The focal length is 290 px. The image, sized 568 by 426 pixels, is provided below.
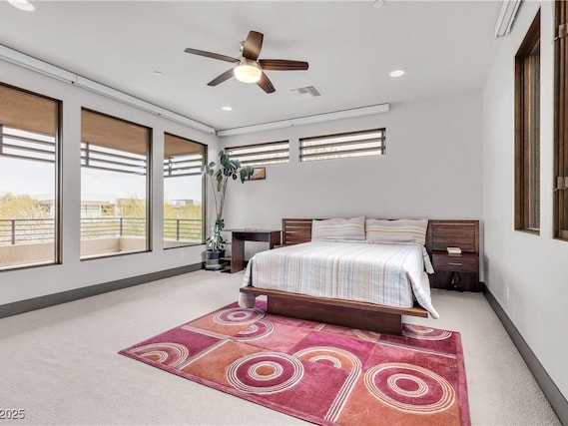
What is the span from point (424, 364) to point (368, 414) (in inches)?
29.3

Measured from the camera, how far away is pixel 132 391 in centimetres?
177

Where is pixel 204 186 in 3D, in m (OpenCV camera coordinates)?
(-1.64, -0.56, 5.98)

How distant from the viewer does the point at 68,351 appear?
2.29m

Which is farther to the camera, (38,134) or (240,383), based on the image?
(38,134)

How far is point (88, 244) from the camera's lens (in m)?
4.11

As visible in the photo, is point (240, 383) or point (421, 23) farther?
point (421, 23)

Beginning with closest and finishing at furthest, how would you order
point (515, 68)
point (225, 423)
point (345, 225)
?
point (225, 423)
point (515, 68)
point (345, 225)

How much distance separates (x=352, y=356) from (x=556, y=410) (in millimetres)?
1141

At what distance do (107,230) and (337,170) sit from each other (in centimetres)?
381

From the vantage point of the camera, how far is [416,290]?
2402mm

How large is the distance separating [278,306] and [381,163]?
2.96 metres

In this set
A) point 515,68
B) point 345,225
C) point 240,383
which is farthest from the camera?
point 345,225

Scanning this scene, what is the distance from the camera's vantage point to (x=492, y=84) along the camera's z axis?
3.40 meters

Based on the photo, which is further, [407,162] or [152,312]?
[407,162]

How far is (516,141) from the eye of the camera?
2.46 m

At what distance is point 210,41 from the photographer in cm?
293

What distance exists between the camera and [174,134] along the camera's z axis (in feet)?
17.1

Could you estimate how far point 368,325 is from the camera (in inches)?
105

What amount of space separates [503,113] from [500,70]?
0.51 m

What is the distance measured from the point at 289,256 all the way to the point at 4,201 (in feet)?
10.9

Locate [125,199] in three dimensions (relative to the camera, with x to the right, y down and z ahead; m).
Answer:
(-2.49, -0.22, 4.57)

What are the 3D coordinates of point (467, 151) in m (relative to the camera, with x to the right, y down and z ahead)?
(2.69, -0.91, 4.19)
